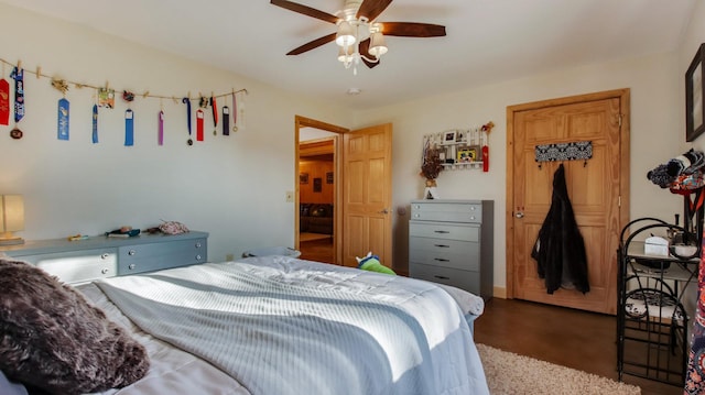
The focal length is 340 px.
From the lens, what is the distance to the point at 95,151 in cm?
255

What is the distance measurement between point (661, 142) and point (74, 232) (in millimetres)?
4702

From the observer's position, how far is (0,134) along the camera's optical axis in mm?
2178

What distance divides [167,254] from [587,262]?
144 inches

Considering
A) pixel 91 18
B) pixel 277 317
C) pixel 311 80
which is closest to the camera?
pixel 277 317

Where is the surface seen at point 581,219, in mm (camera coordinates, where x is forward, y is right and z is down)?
(3258, 2173, 209)

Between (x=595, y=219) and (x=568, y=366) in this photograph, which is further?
(x=595, y=219)

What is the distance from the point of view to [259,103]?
3.66 metres

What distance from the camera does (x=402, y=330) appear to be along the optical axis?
111cm

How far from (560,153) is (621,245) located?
138 centimetres

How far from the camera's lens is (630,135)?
10.00 ft

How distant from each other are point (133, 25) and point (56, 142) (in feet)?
3.25

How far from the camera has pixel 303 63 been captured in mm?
3172

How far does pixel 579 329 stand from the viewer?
2.80 meters

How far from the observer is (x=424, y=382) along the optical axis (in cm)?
112

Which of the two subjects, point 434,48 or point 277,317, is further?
point 434,48

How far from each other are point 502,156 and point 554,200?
2.29 ft

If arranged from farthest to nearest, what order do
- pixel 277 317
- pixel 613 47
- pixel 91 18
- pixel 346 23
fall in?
1. pixel 613 47
2. pixel 91 18
3. pixel 346 23
4. pixel 277 317

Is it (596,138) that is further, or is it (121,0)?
(596,138)

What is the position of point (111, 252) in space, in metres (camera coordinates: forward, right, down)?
(2.25, -1.58, 0.36)

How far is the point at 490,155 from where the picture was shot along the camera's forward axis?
148 inches

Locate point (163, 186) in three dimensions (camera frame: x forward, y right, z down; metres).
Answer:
(2.92, -1.61, -0.09)

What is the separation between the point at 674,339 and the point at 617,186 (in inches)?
51.7
